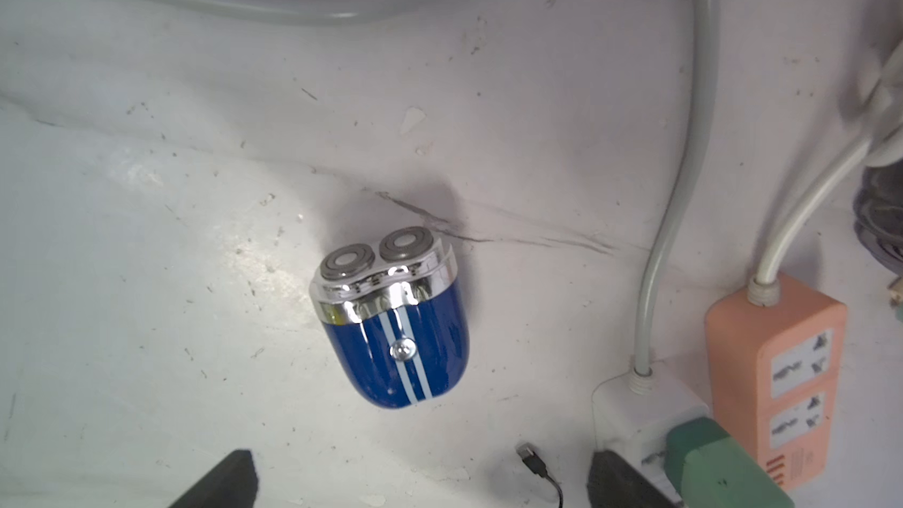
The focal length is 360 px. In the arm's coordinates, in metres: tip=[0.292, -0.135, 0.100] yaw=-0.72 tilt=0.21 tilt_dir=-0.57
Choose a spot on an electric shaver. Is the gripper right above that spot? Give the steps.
Electric shaver: at (395, 329)
Where the gripper would land: (403, 355)
Offset right in the image ≈ -0.002 m
Offset up in the image ≈ 0.011 m
Image right, in the arm's axes = (cos(yaw), sin(yaw)) = (cos(-0.72), sin(-0.72)) = (0.752, -0.659)
Image up, in the arm's axes = (-sin(yaw), cos(yaw)) = (0.659, 0.752)
Move = offset right · image right + offset up · image up = -0.002 · (0.752, -0.659) + 0.011 · (0.659, 0.752) = (0.006, 0.010) m
Goal = tip + move = (0.292, -0.135) + (0.006, 0.010) = (0.298, -0.125) m
Length of the move = √(0.006² + 0.010²) = 0.012 m
Lined up (within 0.02 m)? 0.012 < 0.02, so yes
